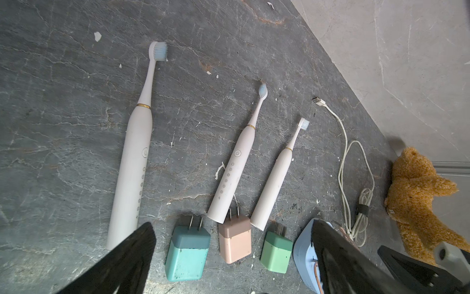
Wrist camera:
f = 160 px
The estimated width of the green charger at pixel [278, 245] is 5 centimeters.
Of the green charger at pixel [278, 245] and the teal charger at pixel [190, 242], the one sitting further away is the green charger.
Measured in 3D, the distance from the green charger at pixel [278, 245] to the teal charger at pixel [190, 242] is 14 centimeters.
